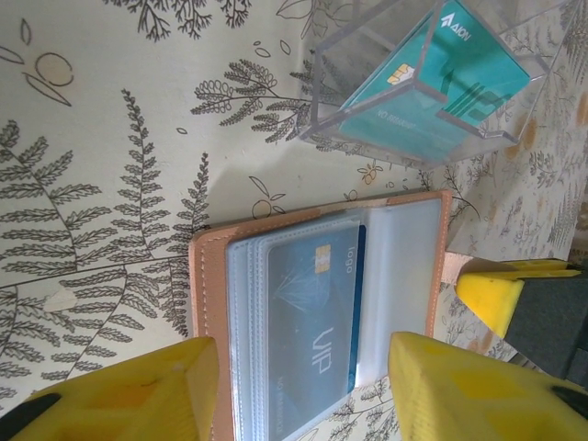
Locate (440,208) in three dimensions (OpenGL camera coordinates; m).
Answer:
(0.085, 0.008, -0.211)

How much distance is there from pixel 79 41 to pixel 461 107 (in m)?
0.147

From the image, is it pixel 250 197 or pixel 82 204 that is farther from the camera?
pixel 250 197

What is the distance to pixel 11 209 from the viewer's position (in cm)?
8.3

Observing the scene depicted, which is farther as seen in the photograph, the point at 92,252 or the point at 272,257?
the point at 272,257

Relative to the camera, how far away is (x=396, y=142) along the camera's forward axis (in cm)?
15.5

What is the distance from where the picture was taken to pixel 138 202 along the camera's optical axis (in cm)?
10.3

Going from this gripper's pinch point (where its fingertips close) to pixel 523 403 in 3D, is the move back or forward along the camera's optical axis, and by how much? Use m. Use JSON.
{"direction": "back", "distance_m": 0.035}

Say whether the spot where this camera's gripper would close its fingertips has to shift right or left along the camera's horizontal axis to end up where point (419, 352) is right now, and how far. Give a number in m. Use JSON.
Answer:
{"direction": "right", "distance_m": 0.025}

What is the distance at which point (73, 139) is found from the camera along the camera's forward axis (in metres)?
0.089

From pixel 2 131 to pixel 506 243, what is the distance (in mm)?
372

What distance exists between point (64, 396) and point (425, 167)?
191mm

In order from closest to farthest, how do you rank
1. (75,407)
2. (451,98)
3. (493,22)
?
(75,407)
(451,98)
(493,22)

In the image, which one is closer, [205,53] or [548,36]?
[205,53]

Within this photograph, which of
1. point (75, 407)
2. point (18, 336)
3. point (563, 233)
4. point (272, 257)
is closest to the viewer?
point (75, 407)

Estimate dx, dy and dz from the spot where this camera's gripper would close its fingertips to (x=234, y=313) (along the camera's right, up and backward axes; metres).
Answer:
(-0.024, 0.002, -0.031)

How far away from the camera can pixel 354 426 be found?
0.697ft

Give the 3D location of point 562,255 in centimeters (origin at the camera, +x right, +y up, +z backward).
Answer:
(39.6, -5.2, -52.8)

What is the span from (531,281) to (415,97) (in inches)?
5.40

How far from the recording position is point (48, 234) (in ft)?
0.293

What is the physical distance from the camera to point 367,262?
0.168 metres

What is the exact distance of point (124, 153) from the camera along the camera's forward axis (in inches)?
3.84

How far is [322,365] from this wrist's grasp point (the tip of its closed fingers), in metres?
0.068

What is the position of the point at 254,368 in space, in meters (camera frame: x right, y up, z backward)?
(-0.016, -0.054, -0.131)

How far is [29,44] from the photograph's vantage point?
0.080 meters

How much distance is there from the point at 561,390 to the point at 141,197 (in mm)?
106

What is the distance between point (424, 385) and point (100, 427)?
0.058 m
